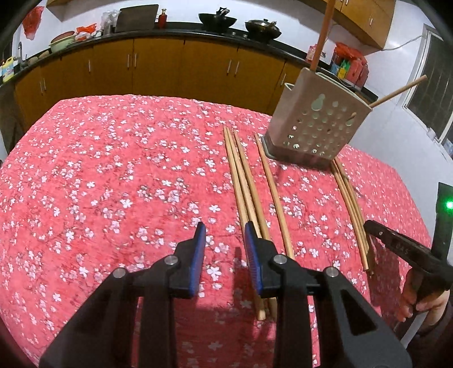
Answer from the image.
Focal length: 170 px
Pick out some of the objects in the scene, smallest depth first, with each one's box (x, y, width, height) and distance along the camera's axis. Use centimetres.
wooden chopstick: [223, 127, 43, 193], 12.1 cm
wooden chopstick: [226, 127, 51, 193], 12.3 cm
wooden chopstick: [255, 133, 39, 127], 16.4 cm
wooden chopstick: [331, 160, 38, 111], 18.1 cm
beige plastic utensil holder: [262, 68, 110, 101], 19.8 cm

